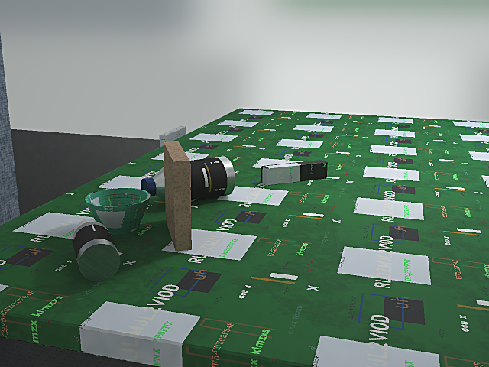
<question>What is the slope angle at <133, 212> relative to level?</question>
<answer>Roughly 69 deg.</answer>
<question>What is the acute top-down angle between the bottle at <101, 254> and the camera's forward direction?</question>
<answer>Roughly 22 deg.</answer>
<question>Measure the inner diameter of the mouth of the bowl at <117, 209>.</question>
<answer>Roughly 8.2 cm.</answer>
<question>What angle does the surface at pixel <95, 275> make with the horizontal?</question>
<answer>Roughly 90 deg.</answer>
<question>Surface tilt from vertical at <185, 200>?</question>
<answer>Roughly 0 deg.</answer>
